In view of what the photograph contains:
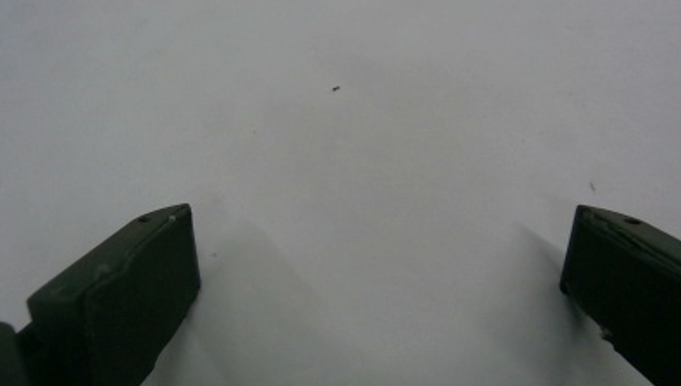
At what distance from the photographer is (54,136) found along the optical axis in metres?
0.12

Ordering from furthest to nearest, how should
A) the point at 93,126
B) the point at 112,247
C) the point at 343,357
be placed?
the point at 93,126 > the point at 343,357 > the point at 112,247

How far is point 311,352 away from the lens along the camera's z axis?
8.9cm

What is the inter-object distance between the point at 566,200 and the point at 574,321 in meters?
0.03

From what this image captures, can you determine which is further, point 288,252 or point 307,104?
point 307,104

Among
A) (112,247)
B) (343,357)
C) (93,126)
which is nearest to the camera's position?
(112,247)

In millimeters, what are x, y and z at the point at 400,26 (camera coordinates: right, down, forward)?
(22, -61, 138)

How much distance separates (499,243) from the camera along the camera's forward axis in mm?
100

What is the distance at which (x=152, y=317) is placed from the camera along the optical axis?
2.67 inches

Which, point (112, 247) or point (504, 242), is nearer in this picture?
point (112, 247)

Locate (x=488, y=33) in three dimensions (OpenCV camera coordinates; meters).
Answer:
(0.054, -0.058, 0.136)

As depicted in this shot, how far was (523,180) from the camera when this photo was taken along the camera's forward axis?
0.11 m

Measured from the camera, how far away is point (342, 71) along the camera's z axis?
12.8 centimetres

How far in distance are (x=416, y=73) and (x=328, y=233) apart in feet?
0.21

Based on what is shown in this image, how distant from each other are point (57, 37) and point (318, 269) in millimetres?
131

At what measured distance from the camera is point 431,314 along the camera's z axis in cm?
9.2

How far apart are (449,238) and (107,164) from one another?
0.10 metres

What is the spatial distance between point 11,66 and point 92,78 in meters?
0.03

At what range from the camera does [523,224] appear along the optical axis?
0.335 ft

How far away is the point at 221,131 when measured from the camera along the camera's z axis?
11.8 centimetres

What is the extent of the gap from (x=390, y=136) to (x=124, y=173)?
3.16 inches

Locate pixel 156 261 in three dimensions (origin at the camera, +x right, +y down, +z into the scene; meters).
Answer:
(-0.034, 0.013, 0.069)

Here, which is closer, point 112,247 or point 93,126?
point 112,247
